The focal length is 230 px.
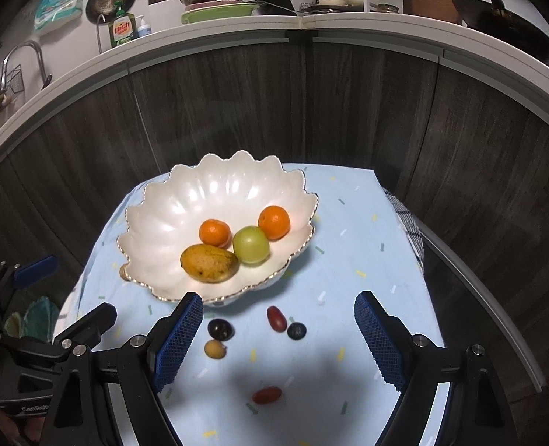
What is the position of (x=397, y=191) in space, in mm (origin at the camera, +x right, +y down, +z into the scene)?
(262, -70, 432)

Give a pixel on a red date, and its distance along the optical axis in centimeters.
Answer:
(277, 319), 23.6 centimeters

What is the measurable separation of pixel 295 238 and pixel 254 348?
147 mm

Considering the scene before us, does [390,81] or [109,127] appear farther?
[109,127]

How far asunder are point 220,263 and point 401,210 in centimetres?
31.9

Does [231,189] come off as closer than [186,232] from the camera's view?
No

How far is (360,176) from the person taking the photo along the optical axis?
0.42 m

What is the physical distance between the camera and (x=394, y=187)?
0.44m

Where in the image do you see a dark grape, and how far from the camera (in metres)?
[220, 329], 0.222 metres

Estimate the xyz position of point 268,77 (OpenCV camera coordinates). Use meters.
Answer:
(-0.017, -0.378, 0.504)

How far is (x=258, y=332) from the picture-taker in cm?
23.9

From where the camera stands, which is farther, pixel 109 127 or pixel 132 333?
pixel 109 127

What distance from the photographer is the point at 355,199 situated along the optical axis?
0.38 metres

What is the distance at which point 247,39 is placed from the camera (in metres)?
0.41

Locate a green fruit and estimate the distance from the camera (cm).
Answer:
(251, 244), 27.2 cm

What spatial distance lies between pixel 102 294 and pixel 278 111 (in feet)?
1.97

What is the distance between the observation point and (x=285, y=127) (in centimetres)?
62.8

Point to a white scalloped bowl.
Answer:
[171,213]

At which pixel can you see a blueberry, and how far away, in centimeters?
(297, 331), 22.7 centimeters

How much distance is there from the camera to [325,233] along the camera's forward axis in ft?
1.10

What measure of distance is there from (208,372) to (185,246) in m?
0.19

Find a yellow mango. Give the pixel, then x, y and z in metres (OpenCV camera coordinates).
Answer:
(208, 263), at (-0.080, 0.049, 0.266)

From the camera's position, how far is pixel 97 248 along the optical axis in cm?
33.0
